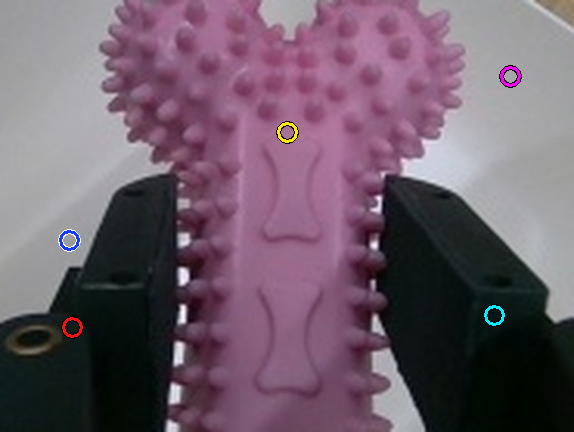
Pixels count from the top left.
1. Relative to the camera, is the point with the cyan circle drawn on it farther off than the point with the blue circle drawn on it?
no
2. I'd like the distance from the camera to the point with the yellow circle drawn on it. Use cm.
8.8cm
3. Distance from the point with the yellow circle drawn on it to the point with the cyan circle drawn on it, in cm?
3.4cm
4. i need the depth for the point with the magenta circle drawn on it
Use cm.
26.2cm
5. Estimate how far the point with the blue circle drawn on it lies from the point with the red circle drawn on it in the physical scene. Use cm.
20.9cm
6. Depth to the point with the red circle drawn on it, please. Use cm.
6.8cm
